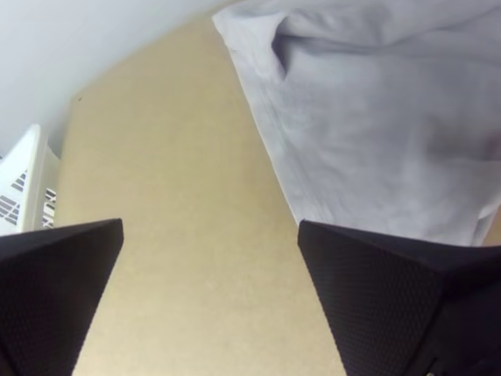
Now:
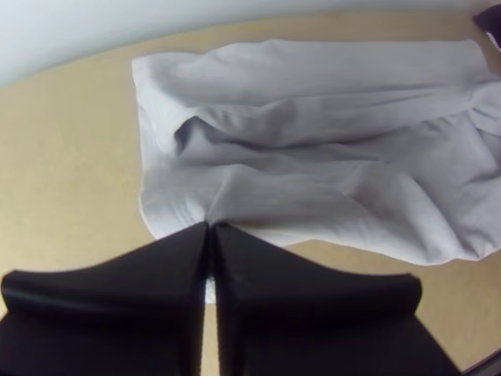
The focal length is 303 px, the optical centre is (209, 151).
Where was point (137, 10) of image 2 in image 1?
out of view
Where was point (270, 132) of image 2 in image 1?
[370, 30]
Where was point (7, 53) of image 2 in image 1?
[88, 61]
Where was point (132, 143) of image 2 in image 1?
[230, 82]
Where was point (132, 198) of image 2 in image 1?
[240, 131]
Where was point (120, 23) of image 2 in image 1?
[191, 3]
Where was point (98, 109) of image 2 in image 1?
[188, 67]
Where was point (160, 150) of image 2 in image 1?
[262, 78]
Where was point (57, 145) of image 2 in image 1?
[151, 109]
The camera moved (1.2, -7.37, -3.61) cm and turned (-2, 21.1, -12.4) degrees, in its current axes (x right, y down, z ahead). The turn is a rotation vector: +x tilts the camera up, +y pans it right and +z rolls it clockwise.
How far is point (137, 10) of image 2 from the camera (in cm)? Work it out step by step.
Match in image 1: out of view, so can't triangulate
Estimated depth ~ 48.4 cm
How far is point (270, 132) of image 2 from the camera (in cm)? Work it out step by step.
Match in image 1: (370, 30)
Lens distortion: too large to triangulate
Estimated depth ~ 29.6 cm
